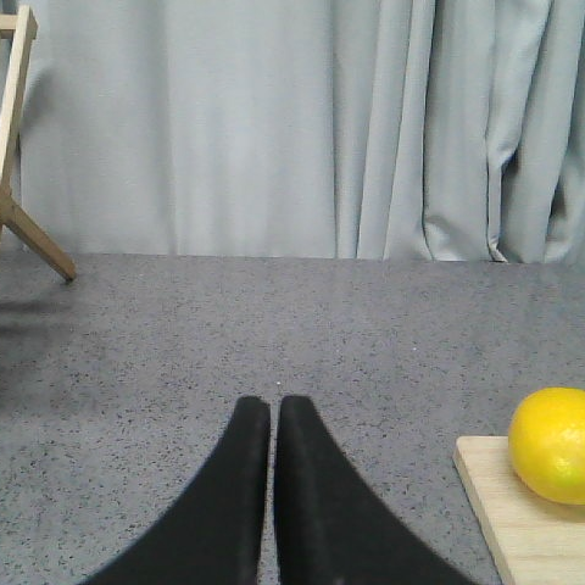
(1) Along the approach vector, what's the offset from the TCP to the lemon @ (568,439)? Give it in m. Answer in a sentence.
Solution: Along where the gripper points, the separation between its tips and the lemon @ (568,439) is 0.189 m.
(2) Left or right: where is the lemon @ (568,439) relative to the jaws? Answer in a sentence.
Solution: In this image, the lemon @ (568,439) sits on the gripper's right.
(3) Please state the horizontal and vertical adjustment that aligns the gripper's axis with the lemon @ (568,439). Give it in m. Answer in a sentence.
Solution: The alignment correction needed for the lemon @ (568,439) in the gripper's own frame is 0.170 m to the right and 0.140 m down.
